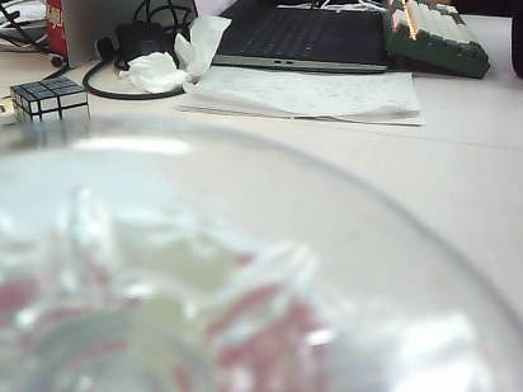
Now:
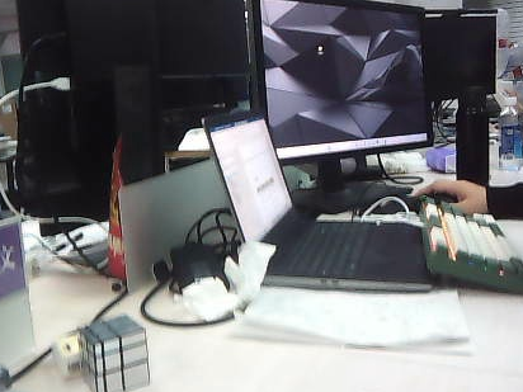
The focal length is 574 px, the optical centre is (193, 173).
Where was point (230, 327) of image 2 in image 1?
[178, 100]
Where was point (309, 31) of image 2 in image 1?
out of view
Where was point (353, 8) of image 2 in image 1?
out of view
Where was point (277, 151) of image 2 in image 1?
out of view
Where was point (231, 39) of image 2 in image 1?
out of view
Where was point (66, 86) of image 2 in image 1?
out of view
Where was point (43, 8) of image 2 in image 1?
out of view
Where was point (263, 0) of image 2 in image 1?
out of view
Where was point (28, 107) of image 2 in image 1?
out of view
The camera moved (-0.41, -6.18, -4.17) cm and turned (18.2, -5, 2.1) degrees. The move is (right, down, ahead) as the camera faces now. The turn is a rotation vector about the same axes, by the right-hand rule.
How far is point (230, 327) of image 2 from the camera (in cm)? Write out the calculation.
Same point in image 1: (178, 100)
Lens distortion: small
With the camera's turn undone = (178, 100) rotated by (-18.2, 5, -2.1) degrees = (229, 284)
Shift in y = 284 − 327 = -43 px
Pixels from centre = 284 − 173 = 111 px
Depth = (focal length × move down − pixels from centre × move ahead) ÷ shift = (574 × (-6.18) − 111 × (-4.17)) ÷ (-43) = (-3547.32 − (-462.87)) ÷ (-43) = -3084.45 ÷ (-43) = 71.7 cm
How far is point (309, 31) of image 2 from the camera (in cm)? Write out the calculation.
Same point in image 1: out of view, so can't triangulate
Estimated depth ≈ 124.6 cm
